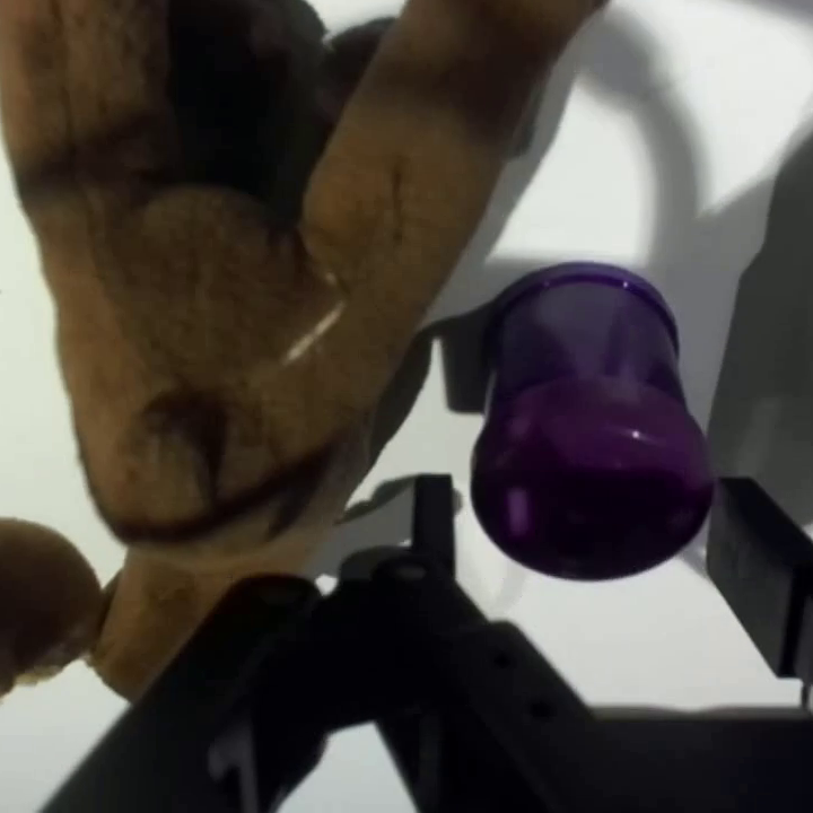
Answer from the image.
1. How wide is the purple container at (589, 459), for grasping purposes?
I'd put it at 40 mm.
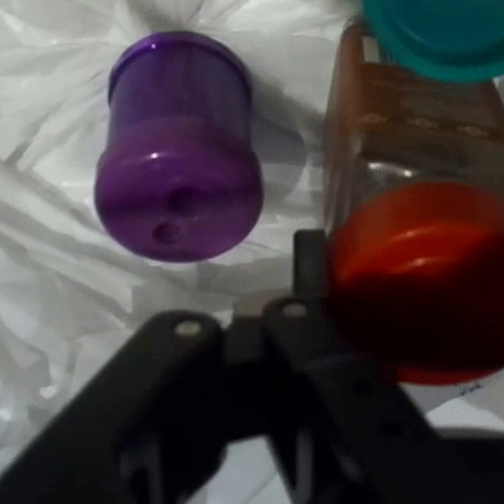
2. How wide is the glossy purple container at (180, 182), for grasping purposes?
I'd put it at 38 mm.
